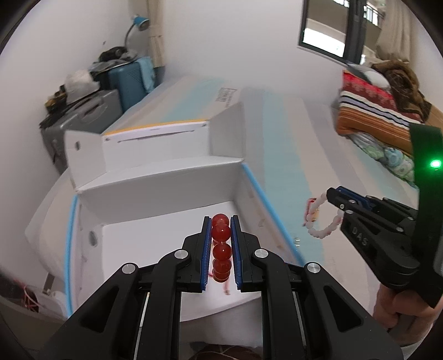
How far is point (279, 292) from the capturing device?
0.170 ft

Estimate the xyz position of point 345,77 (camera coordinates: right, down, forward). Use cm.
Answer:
(78.6, -65.5, 69.2)

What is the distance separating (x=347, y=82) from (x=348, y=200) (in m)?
1.061

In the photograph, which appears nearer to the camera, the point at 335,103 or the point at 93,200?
the point at 93,200

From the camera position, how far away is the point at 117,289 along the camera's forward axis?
0.166 ft

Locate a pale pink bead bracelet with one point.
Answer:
(323,221)

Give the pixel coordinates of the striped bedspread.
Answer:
[318,144]

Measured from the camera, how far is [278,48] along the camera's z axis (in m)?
0.852

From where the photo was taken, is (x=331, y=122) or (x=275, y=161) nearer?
(x=275, y=161)

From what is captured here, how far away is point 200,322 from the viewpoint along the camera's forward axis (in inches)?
8.69

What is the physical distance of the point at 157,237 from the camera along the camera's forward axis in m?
0.322

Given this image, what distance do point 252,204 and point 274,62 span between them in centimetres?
111.3

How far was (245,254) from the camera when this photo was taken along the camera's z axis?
8.1 centimetres

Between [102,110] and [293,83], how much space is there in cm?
122.9

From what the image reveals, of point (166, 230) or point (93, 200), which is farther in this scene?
point (166, 230)

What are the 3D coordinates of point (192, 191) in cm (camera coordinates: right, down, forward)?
(-5.6, 2.0, 34.1)

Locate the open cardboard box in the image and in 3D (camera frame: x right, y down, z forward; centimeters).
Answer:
(155, 191), at (-12.2, 1.8, 30.6)

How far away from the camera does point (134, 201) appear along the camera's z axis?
30.5cm

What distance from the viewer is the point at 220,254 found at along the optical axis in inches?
4.29

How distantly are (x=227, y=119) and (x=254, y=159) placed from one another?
0.659 ft

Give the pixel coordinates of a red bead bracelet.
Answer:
(222,250)
